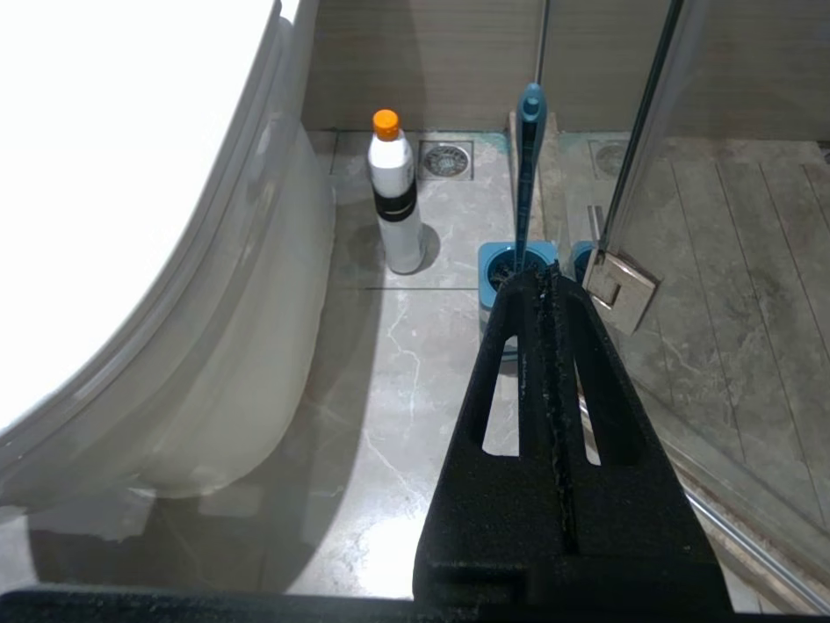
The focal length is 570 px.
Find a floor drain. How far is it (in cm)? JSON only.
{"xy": [444, 159], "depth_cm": 93.4}
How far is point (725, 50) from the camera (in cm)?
31.1
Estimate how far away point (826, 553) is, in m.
0.594
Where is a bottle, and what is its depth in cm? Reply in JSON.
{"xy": [390, 152], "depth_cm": 66.6}
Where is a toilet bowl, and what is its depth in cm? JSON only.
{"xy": [128, 199], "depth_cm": 38.7}
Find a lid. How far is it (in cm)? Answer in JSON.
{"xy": [78, 112], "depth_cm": 44.1}
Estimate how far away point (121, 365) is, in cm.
34.1
